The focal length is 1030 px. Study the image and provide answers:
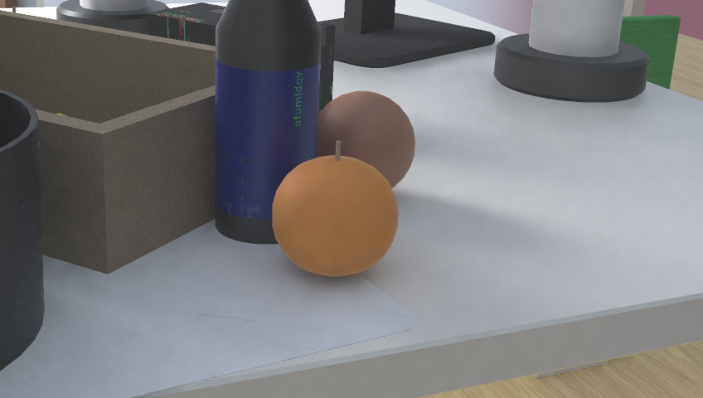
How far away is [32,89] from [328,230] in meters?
0.37

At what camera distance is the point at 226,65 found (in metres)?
0.55

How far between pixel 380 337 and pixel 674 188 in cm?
31.0

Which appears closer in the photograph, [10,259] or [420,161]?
[10,259]

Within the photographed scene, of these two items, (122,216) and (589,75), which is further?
(589,75)

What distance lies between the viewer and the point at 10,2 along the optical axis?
241.7cm

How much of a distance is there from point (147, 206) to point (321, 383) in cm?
15.1

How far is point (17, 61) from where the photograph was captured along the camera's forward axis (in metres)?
0.77

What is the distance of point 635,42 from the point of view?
2518 mm

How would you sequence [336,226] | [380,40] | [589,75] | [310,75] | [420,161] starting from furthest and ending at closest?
1. [380,40]
2. [589,75]
3. [420,161]
4. [310,75]
5. [336,226]

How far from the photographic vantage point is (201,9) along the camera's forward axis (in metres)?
0.84

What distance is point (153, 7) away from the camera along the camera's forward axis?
104.5 centimetres

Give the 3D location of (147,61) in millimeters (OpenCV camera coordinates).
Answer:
(-141, -95, 715)

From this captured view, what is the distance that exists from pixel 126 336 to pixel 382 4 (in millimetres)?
707

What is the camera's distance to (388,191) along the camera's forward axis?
0.52 m

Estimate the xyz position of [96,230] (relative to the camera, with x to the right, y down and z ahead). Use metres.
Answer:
(-0.129, 0.016, 0.522)

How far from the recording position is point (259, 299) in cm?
50.8

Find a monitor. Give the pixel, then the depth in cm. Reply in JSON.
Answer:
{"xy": [397, 37], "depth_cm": 108.7}
